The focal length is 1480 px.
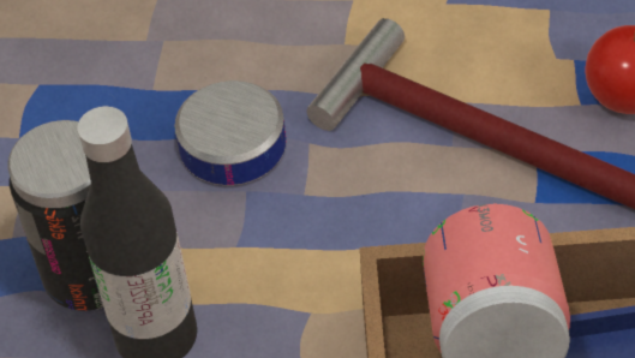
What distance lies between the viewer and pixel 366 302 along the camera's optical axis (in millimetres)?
990

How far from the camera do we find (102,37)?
1.262 metres

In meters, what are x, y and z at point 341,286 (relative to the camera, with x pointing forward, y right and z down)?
(1.090, 0.018, 0.079)

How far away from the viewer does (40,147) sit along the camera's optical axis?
3.306ft

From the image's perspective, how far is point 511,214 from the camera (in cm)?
95.7

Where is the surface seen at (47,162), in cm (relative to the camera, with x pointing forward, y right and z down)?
(99.9, -18.1, -1.1)

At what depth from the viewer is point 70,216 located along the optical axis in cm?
99.5

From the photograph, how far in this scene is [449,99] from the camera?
116.4cm

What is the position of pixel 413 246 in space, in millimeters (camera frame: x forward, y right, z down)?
(1016, 66, 46)

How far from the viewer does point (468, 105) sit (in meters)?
1.161

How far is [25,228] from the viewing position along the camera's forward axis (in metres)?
1.028

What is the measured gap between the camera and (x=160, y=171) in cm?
116.7
